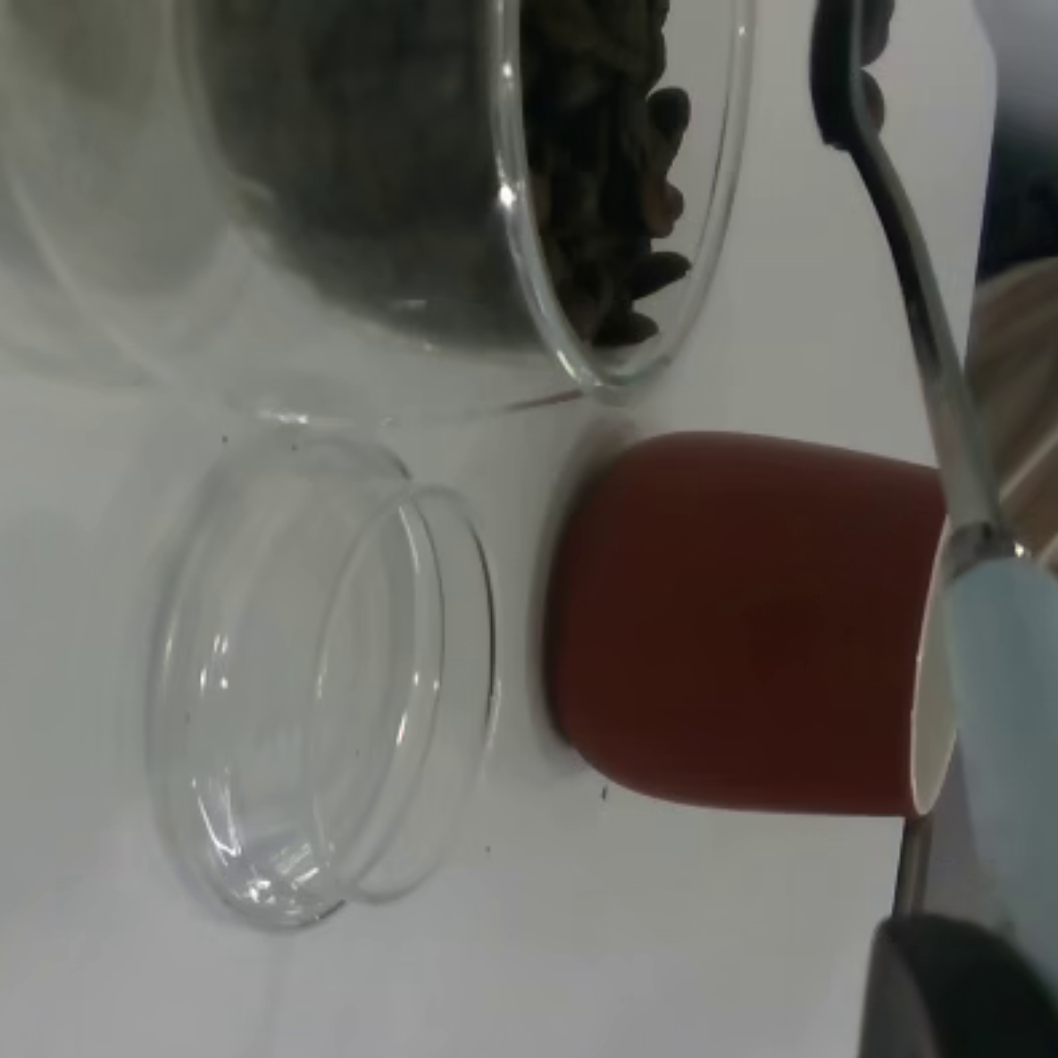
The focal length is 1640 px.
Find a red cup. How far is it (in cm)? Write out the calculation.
Pixel: (748, 644)
Endpoints: (745, 807), (758, 438)
Span in pixels = √((758 − 745)² + (807 − 438)²) = 369 px
Physical span ≈ 8.8 cm
Depth = focal length × physical span / span in pixels = 1640 × 8.8 / 369 = 39.1 cm
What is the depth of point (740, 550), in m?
0.366
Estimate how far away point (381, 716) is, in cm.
33.0
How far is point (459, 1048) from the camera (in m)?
0.390
